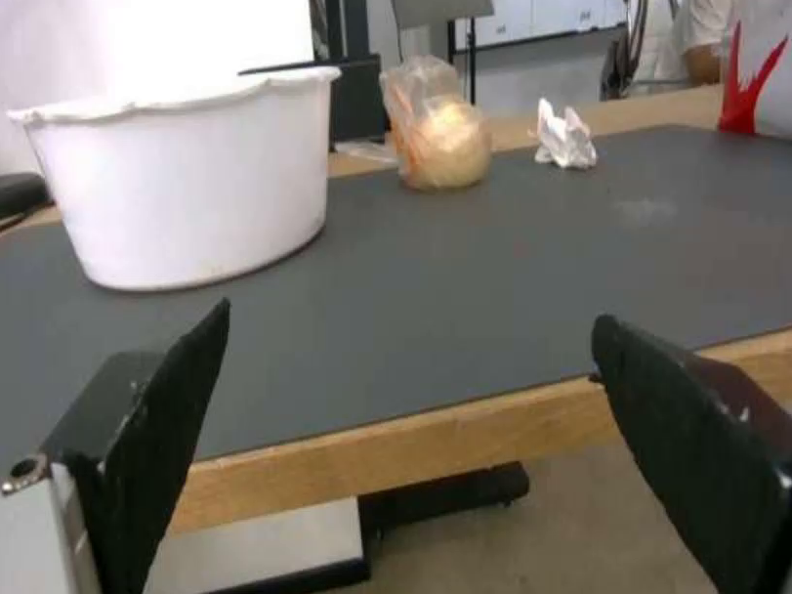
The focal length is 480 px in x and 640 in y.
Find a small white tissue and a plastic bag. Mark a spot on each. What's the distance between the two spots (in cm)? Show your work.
Small white tissue: pixel (566, 146), depth: about 45.7 cm
Plastic bag: pixel (439, 131), depth: about 42.6 cm
Offset across the image: about 12.7 cm
Depth offset = 45.7 - 42.6 = 3.1 cm
Total distance = sqrt(offset across the image^2 + depth offset^2) = sqrt(12.7^2 + 3.1^2) = 13.1 cm
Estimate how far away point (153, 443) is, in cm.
9.0
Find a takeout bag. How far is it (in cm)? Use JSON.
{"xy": [781, 80], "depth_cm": 44.5}
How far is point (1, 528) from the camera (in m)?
0.06
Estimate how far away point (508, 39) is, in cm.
300.4
